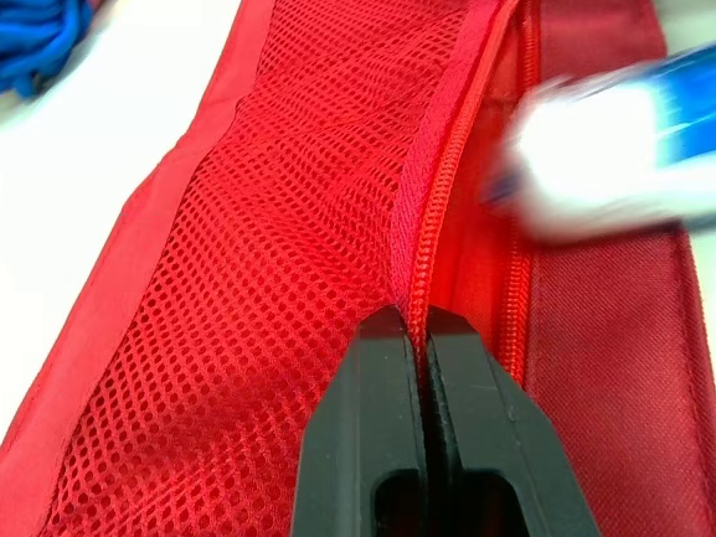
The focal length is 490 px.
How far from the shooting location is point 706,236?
0.11 m

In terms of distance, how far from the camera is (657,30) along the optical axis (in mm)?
139

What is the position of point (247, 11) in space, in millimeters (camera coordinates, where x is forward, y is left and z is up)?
(224, 51, 119)

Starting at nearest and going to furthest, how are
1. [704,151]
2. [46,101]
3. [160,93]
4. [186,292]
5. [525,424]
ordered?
[525,424] < [704,151] < [186,292] < [160,93] < [46,101]

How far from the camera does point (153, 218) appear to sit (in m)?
0.17

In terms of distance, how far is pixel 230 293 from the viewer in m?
0.13

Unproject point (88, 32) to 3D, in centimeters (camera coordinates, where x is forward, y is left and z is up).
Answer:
(34.4, 19.2, 16.8)

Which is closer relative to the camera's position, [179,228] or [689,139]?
[689,139]

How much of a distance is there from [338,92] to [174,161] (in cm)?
6.9

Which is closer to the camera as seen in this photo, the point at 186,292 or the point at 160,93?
the point at 186,292

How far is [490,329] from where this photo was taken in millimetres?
110

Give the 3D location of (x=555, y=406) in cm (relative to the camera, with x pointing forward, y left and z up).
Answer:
(10.0, -4.1, -2.9)

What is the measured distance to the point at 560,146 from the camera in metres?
0.12

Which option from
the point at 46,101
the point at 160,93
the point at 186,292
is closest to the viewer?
the point at 186,292

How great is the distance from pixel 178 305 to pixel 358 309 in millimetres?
60

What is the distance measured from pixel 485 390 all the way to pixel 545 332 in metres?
0.05

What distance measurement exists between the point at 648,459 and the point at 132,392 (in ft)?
0.39

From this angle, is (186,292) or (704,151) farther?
(186,292)

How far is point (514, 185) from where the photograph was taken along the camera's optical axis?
116mm

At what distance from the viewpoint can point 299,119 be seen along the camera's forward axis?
6.45 inches

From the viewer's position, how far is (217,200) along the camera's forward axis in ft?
0.52

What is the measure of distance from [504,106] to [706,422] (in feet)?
0.29
